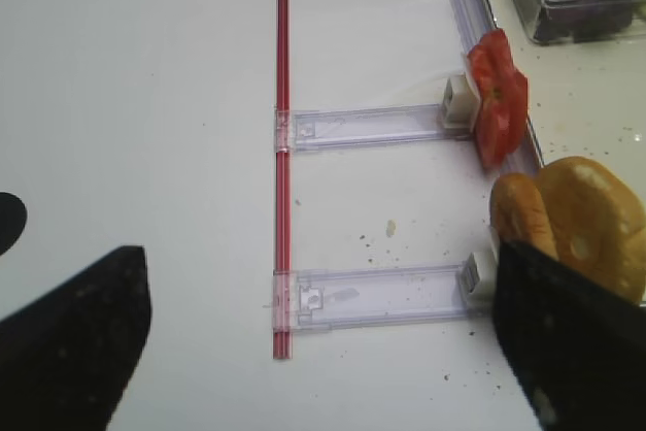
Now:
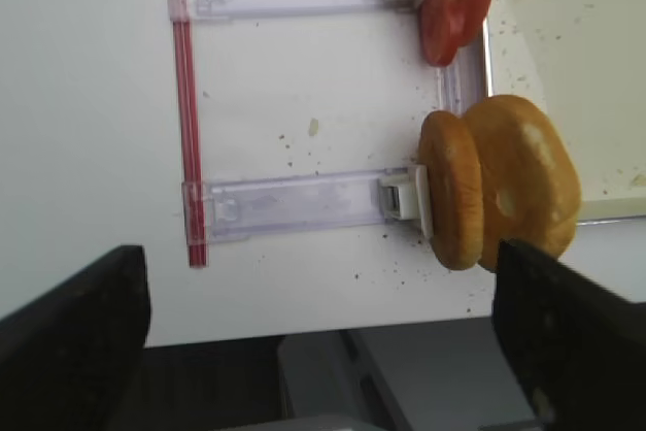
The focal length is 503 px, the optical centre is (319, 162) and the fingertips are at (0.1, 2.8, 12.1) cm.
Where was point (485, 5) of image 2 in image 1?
[524, 102]
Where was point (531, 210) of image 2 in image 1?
[602, 238]
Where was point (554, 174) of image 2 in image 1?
[612, 193]
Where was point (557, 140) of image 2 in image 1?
[608, 172]
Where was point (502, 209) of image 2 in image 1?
[578, 255]
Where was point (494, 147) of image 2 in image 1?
[556, 203]
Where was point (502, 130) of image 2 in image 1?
[559, 183]
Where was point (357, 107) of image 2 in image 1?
[429, 211]
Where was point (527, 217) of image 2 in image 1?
[601, 248]
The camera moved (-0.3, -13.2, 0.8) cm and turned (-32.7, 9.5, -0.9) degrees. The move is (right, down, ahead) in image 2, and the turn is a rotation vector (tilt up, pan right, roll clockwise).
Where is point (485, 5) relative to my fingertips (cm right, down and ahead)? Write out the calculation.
Same point in image 1: (524, 102)
Lens distortion: small
Corrected for the turn = (524, 102) rotated by (32.7, -9.5, 0.9) degrees = (475, -233)
Parallax in y = -233 − 5 = -238 px
Pixels from centre = -233 − 162 = -395 px
Depth = (focal length × move down − pixels from centre × move ahead) / parallax = (503 × (-13.2) − (-395) × 0.8) / (-238) = (-6639.6 − (-316)) / (-238) = -6323.6 / (-238) = 26.6 cm
Right of the camera = (x − centre x) × depth / focal length = (485 − 319) × 26.6 / 503 = 8.8 cm
Down from the camera = (y − centre y) × depth / focal length = (5 − 162) × 26.6 / 503 = -8.3 cm
Offset = (right, down, depth) − fingertips = (8.8, -8.3, 26.6) − (0.1, 2.8, 12.1) = (8.7, -11.1, 14.5) cm
Is that point where the fingertips would close? no
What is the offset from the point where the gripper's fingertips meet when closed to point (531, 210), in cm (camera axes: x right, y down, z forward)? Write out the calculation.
Same point in image 1: (602, 238)
Lens distortion: small
Corrected for the turn = (602, 238) rotated by (32.7, -9.5, 0.9) degrees = (517, -54)
Parallax in y = -54 − 210 = -264 px
Pixels from centre = -54 − 162 = -216 px
Depth = (focal length × move down − pixels from centre × move ahead) / parallax = (503 × (-13.2) − (-216) × 0.8) / (-264) = (-6639.6 − (-172.8)) / (-264) = -6466.8 / (-264) = 24.5 cm
Right of the camera = (x − centre x) × depth / focal length = (531 − 319) × 24.5 / 503 = 10.3 cm
Down from the camera = (y − centre y) × depth / focal length = (210 − 162) × 24.5 / 503 = 2.3 cm
Offset = (right, down, depth) − fingertips = (10.3, 2.3, 24.5) − (0.1, 2.8, 12.1) = (10.2, -0.5, 12.4) cm
Is that point where the fingertips would close? no
